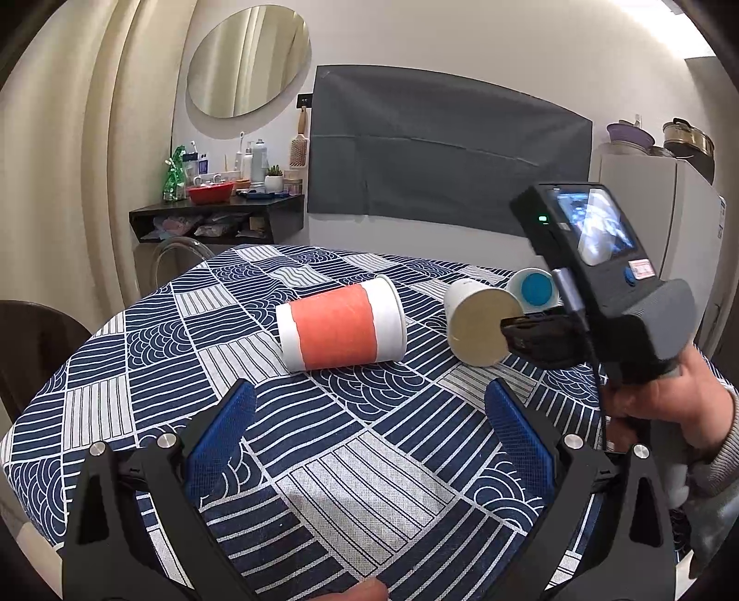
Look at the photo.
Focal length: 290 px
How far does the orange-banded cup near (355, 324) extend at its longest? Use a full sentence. End to end, the orange-banded cup near (355, 324) spans about 9.0 cm.
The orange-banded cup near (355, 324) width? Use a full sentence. The estimated width of the orange-banded cup near (355, 324) is 5.8 cm.
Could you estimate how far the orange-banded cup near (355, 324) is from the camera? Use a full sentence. Along the camera's viewing axis, the orange-banded cup near (355, 324) is 20.2 cm out.
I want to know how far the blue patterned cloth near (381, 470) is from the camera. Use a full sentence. From where the picture was taken, the blue patterned cloth near (381, 470) is about 14.6 cm away.
